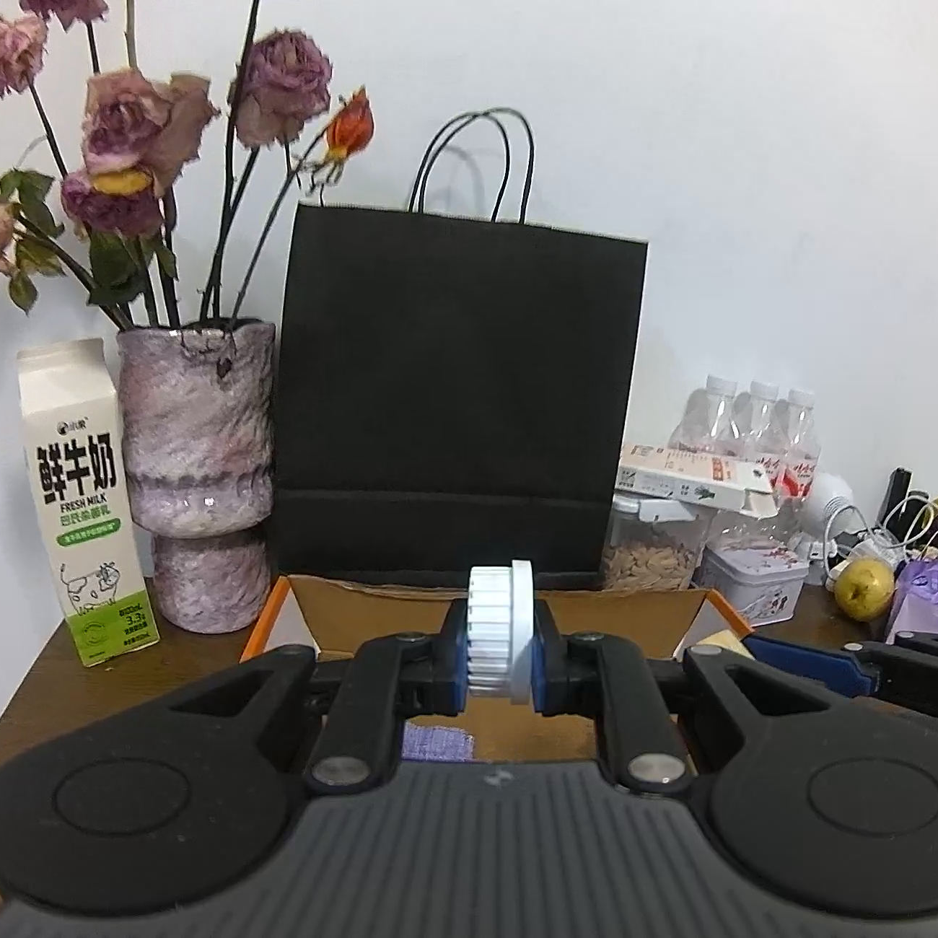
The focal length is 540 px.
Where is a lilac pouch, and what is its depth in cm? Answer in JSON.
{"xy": [929, 600], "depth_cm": 39.7}
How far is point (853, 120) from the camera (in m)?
0.457
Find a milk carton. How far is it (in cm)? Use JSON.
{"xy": [71, 418], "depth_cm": 26.5}
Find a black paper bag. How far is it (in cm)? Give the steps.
Pixel: (452, 385)
Edge pixels: (277, 385), (623, 421)
Span in the image = sqrt((623 - 277)^2 + (421 - 385)^2) = 348 px
True span: about 24.8 cm
Distance from the camera = focal length * true span / span in the image = 540 * 24.8 / 348 = 38.5 cm
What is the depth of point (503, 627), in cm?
12.0
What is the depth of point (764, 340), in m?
0.534
